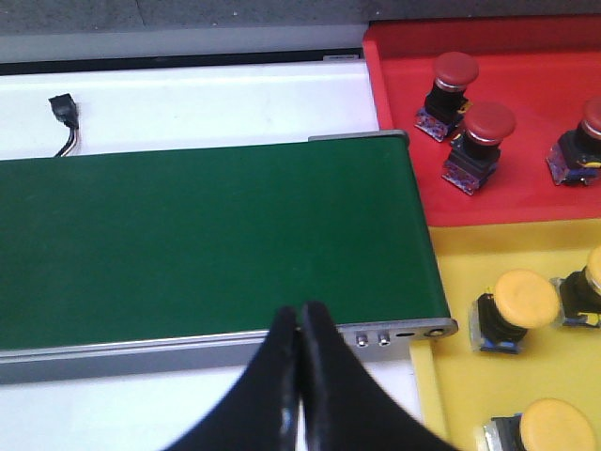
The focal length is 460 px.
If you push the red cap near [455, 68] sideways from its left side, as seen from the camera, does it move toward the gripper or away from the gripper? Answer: away from the gripper
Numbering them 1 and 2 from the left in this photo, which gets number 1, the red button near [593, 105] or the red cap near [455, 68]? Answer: the red cap
